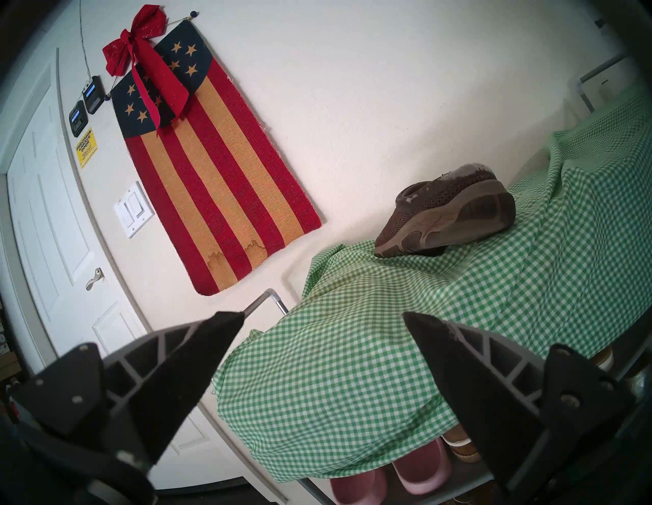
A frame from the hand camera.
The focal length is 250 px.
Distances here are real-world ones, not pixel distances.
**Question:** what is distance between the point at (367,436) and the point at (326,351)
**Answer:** Around 7.6 cm, point to point.

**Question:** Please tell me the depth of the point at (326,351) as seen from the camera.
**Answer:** Depth: 20.9 cm.

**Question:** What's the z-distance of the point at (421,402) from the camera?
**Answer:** 17.4 cm or so.

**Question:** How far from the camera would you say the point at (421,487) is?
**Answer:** 27.6 cm.

